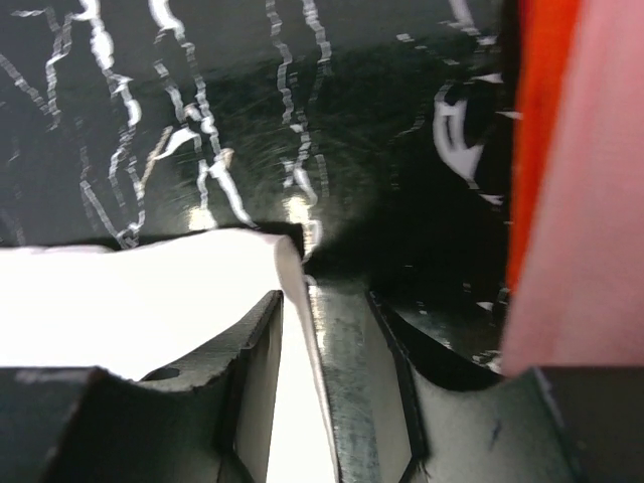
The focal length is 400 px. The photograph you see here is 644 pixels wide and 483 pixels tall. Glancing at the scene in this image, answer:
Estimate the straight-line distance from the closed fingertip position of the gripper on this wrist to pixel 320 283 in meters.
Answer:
0.010

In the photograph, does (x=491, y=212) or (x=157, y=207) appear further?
(x=157, y=207)

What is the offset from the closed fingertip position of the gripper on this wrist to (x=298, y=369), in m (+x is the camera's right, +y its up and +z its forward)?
(-0.011, -0.036, 0.026)

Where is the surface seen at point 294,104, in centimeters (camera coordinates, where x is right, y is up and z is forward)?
(-1.1, 5.0, 13.8)

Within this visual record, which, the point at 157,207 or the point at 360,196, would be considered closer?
the point at 360,196

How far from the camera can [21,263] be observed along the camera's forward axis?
0.696ft

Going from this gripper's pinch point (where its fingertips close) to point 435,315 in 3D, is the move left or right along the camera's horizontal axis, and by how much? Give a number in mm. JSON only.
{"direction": "right", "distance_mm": 43}

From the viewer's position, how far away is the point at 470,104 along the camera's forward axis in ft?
0.396

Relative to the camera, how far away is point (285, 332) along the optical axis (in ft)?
0.558

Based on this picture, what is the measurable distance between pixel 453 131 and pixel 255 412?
100mm

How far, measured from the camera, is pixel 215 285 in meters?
0.174

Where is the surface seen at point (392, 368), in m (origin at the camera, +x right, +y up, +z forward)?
(0.014, -0.026, 0.084)

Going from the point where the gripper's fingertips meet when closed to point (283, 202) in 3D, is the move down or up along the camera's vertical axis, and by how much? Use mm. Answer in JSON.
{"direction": "up", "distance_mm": 36}

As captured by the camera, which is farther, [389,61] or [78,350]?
[78,350]

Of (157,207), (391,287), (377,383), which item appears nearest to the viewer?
(377,383)

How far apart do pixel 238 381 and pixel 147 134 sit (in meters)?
0.125

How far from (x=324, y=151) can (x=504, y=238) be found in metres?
0.068

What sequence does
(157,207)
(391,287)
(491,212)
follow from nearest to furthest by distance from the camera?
(491,212), (391,287), (157,207)

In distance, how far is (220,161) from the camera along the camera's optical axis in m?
0.154

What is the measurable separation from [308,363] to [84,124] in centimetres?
14.3

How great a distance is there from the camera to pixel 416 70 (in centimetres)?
12.2

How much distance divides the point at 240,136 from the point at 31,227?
13.6 cm

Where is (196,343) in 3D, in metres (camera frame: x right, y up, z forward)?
(-0.062, -0.047, 0.190)

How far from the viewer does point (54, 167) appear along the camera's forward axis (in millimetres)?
183

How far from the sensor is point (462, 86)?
4.71 inches

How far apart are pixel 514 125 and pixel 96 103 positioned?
0.162 meters

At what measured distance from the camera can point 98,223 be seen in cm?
18.7
